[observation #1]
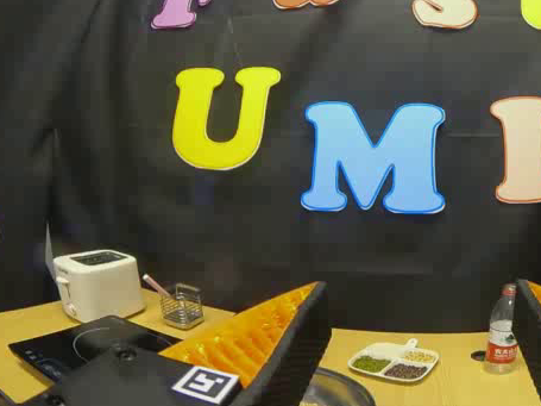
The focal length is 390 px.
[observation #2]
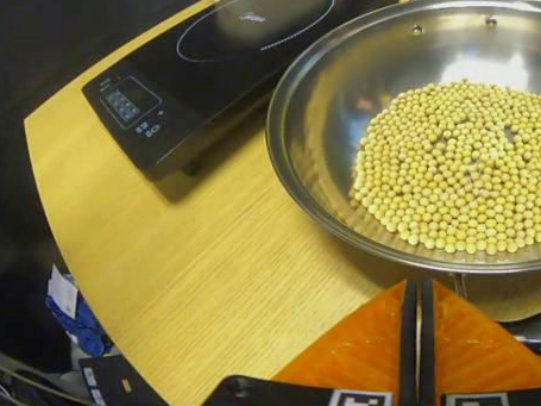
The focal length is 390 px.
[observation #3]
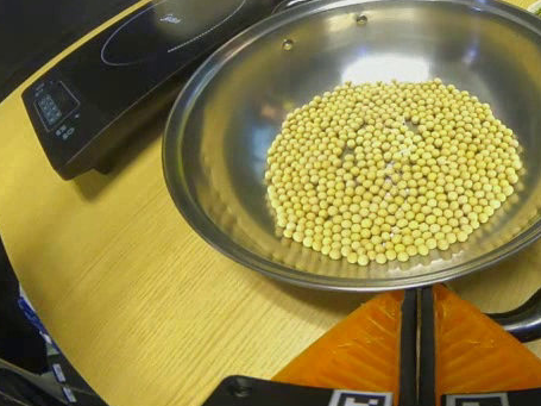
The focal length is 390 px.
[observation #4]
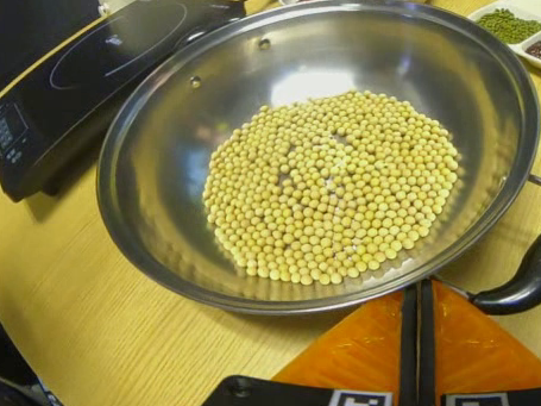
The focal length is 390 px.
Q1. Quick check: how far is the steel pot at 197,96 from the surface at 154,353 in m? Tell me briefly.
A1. Best guess: 0.212 m.

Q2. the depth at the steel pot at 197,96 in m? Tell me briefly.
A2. The camera is 0.294 m from the steel pot at 197,96.

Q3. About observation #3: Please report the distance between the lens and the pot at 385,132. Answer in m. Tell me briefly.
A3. Roughly 0.250 m.

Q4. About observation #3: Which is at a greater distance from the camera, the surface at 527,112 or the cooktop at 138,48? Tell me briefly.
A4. Farther: the cooktop at 138,48

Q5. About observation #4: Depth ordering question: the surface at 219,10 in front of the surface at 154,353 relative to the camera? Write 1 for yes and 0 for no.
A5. 0

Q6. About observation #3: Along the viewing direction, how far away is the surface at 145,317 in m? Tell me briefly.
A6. Estimated at 0.248 m.

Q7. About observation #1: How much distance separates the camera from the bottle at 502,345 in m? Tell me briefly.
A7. Looks like 0.580 m.

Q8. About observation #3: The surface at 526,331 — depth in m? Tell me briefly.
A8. About 0.115 m from the camera.

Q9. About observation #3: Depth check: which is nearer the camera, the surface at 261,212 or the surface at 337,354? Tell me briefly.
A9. It looks like the surface at 337,354 is nearer.

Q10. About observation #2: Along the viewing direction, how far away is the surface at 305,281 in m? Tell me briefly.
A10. Estimated at 0.237 m.

